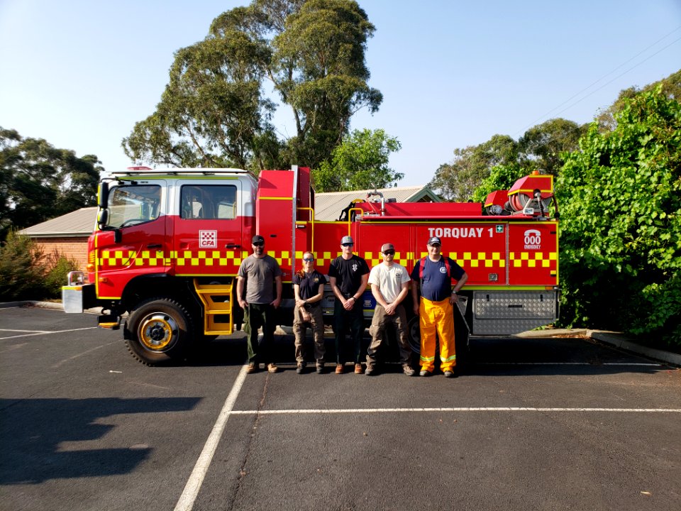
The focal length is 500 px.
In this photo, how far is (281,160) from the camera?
115 ft

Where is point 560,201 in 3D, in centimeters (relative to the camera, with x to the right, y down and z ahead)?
(447, -110, 1009)

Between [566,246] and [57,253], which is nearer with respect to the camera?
[566,246]

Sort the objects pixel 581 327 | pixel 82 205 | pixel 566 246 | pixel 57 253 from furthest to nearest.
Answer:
pixel 82 205 → pixel 57 253 → pixel 581 327 → pixel 566 246

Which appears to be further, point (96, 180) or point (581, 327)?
point (96, 180)

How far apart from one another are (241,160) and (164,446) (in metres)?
32.5

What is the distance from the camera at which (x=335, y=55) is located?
1404 inches

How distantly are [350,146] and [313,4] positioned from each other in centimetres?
1387

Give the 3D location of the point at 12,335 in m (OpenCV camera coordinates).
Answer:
(-7.06, 1.72, 10.70)

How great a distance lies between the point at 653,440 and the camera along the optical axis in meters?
4.62

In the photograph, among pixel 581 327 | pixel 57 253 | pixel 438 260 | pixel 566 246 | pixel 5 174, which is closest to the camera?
pixel 438 260

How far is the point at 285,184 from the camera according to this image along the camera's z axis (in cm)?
739

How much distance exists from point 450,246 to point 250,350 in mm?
3253

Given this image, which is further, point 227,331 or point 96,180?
point 96,180

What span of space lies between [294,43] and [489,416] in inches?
1387

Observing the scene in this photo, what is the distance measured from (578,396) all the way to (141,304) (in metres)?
6.08

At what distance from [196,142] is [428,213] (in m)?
30.9

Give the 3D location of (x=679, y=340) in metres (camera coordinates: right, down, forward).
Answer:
(5.18, 1.30, 7.60)

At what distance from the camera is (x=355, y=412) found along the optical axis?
211 inches

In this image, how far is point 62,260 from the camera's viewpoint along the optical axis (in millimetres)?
19891

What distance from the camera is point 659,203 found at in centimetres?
776

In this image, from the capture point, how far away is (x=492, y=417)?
5.21 meters

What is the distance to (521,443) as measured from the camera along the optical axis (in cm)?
452
